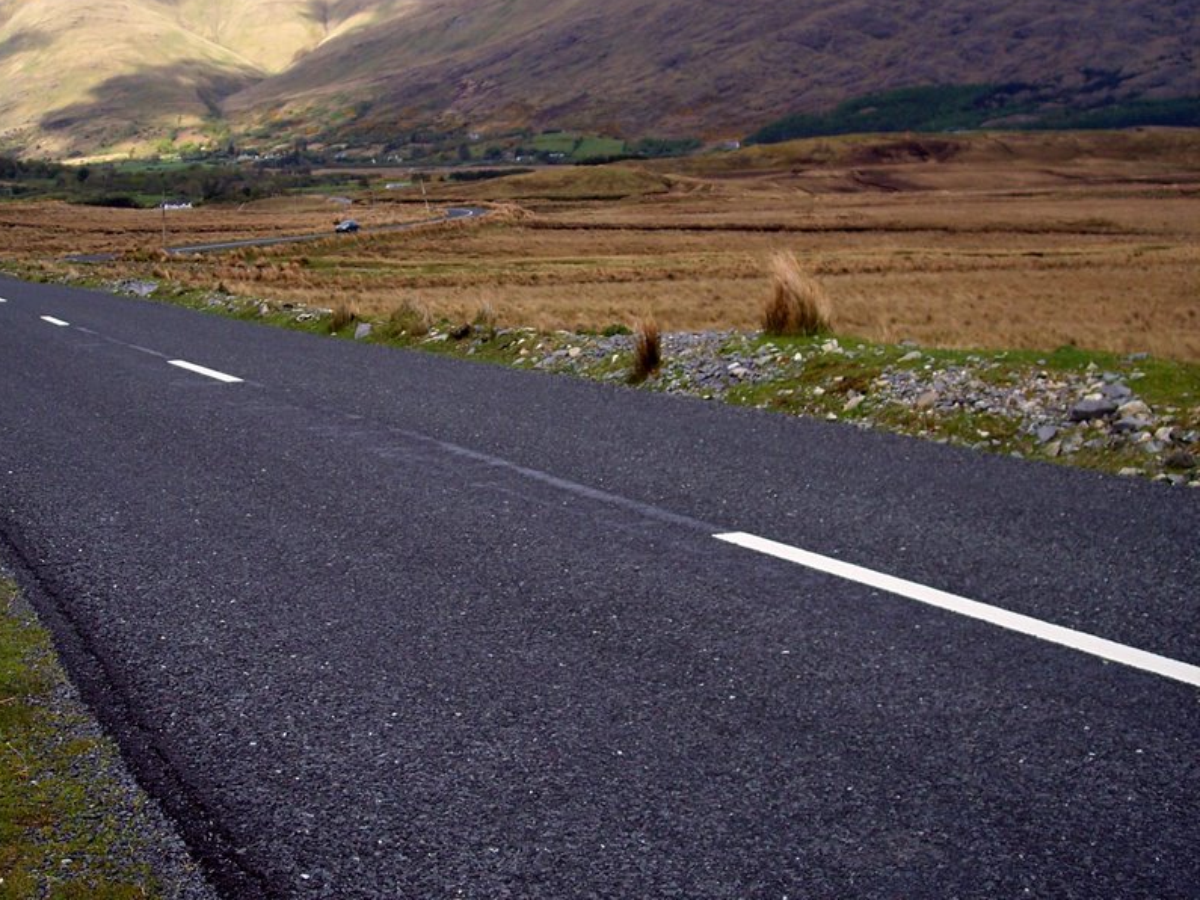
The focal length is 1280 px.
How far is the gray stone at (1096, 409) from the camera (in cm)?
947.7
